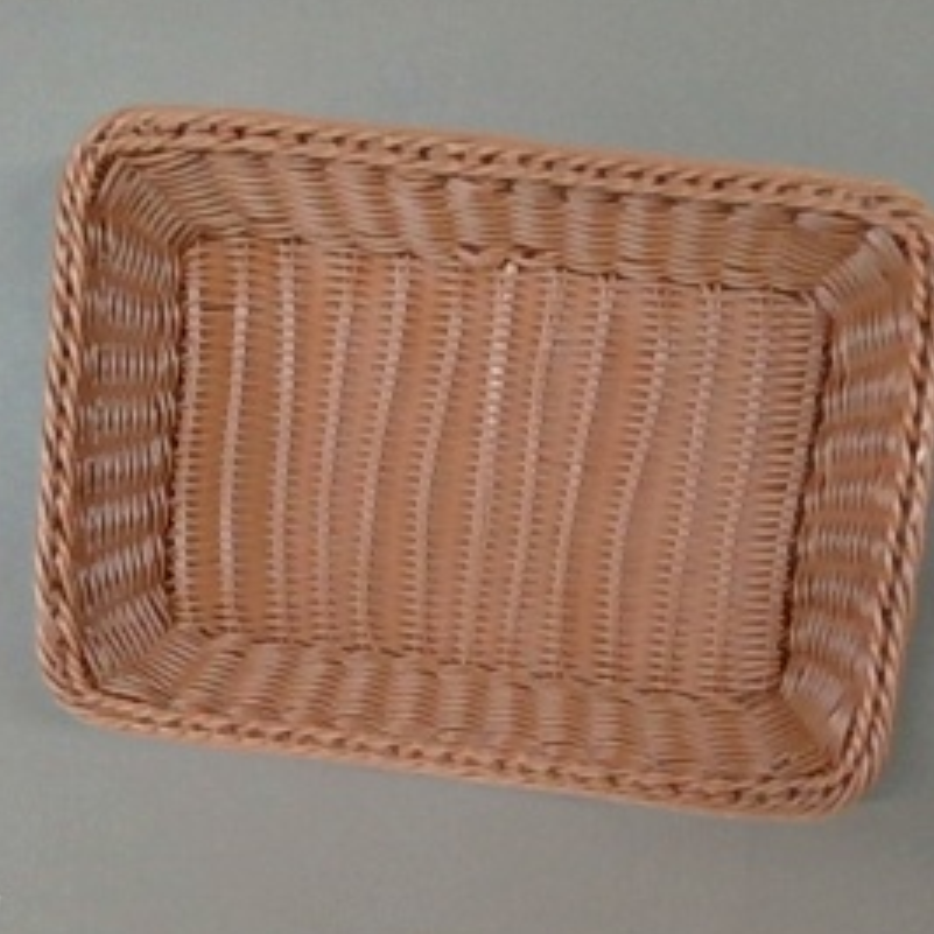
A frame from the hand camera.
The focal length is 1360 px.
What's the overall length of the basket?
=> About 34.7 centimeters.
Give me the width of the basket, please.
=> About 24.5 centimeters.
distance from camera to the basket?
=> About 58.3 centimeters.
